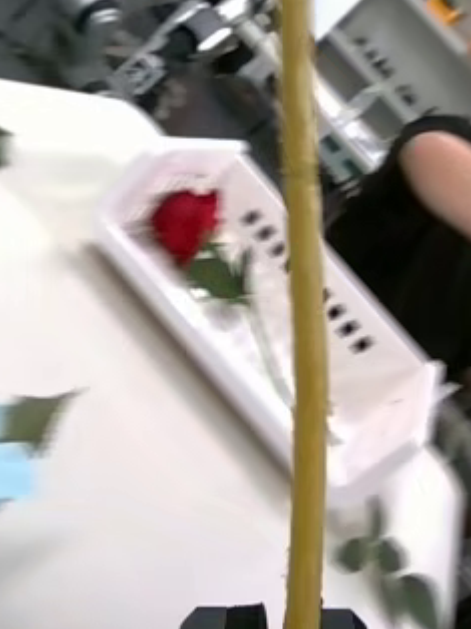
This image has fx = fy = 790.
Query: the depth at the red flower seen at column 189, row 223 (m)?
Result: Roughly 0.800 meters.
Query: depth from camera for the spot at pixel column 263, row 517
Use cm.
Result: It's roughly 65.8 centimeters from the lens.
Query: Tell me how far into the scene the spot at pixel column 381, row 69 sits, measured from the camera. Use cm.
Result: 579.6 centimeters or so.
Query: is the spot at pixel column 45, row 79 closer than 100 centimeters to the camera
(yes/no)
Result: no
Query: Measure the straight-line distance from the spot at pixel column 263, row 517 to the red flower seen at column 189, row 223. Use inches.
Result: Around 11.9 inches.
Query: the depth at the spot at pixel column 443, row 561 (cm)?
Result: I'd estimate 86.8 centimeters.
